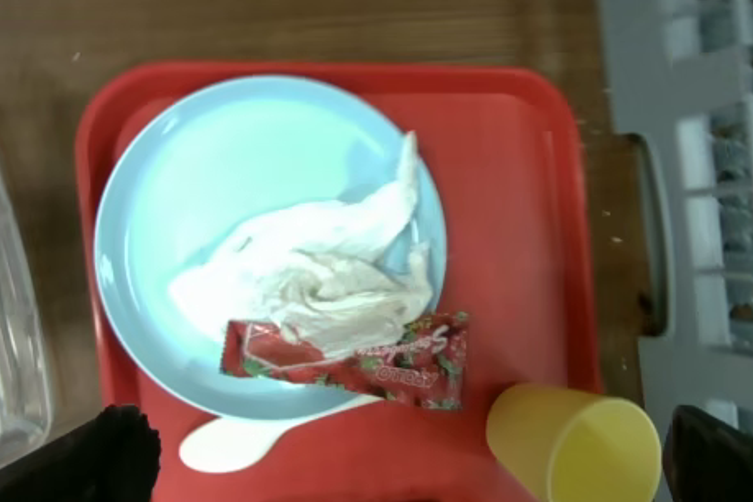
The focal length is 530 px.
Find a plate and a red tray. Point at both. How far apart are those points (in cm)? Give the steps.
Plate: at (269, 143), depth: about 29.5 cm
Red tray: at (383, 456), depth: about 32.5 cm
Offset in the image plane: about 19.6 cm
Depth offset = 32.5 - 29.5 = 3.0 cm
Total distance = sqrt(offset in the image plane^2 + depth offset^2) = sqrt(19.6^2 + 3.0^2) = 19.8 cm
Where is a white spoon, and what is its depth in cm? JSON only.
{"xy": [230, 442], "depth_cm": 28.8}
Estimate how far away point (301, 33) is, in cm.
31.1
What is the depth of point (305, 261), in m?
0.31
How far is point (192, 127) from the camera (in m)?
0.27
